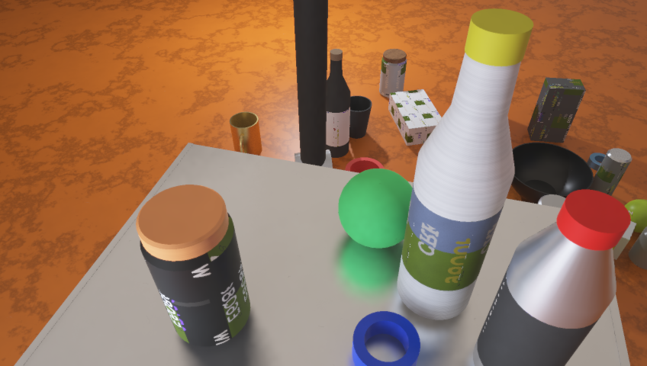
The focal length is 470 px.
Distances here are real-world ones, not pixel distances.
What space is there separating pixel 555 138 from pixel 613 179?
252 millimetres

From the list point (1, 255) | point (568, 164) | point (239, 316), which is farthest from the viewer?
point (568, 164)

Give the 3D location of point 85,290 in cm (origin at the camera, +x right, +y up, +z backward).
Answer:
(-20.0, -9.1, -39.4)

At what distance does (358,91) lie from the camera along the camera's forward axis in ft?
5.086

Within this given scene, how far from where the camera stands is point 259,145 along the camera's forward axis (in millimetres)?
1300

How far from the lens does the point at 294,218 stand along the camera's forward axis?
0.452 m

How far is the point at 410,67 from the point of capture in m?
1.663

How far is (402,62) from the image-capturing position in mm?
1439

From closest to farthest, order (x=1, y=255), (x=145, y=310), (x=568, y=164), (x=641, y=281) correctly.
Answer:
(x=145, y=310) → (x=641, y=281) → (x=1, y=255) → (x=568, y=164)

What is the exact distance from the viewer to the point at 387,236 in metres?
0.386

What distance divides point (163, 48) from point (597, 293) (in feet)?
5.937

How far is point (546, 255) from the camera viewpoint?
24.9 cm

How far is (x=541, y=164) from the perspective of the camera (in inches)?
48.48

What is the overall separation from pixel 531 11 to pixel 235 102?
1.347 m

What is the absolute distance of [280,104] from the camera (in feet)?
4.929

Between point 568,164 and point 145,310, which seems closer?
point 145,310

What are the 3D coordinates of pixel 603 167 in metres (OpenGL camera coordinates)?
(0.667, 0.037, -1.116)

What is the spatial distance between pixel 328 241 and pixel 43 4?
2.261 m

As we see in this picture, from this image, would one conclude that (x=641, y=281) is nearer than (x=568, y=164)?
Yes

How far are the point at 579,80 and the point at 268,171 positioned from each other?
109.2cm

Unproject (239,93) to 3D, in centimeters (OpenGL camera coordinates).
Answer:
(-27.6, 29.6, -155.1)

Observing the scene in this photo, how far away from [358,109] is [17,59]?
51.58 inches

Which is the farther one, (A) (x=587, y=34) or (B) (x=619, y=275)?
(A) (x=587, y=34)
